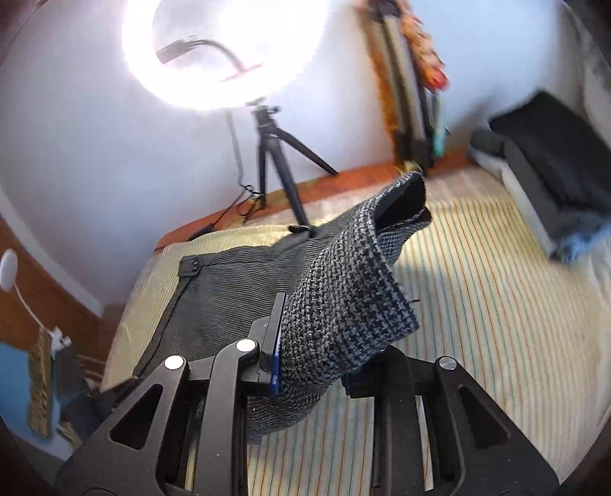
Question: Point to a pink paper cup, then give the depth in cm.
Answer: I can't find the pink paper cup in this picture.

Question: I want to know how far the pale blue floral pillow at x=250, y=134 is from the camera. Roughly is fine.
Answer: I can't tell, because I don't see any pale blue floral pillow.

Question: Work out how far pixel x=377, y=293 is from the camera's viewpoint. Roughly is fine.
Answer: 6 cm

